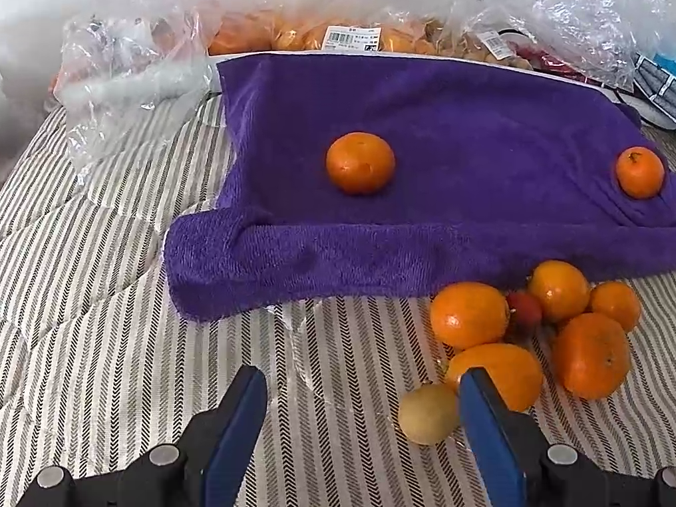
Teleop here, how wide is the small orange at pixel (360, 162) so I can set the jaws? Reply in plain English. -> Probably around 4.0 centimetres.
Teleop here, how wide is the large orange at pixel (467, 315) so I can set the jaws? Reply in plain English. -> Probably around 3.6 centimetres.
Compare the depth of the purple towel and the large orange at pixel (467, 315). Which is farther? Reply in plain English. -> That would be the purple towel.
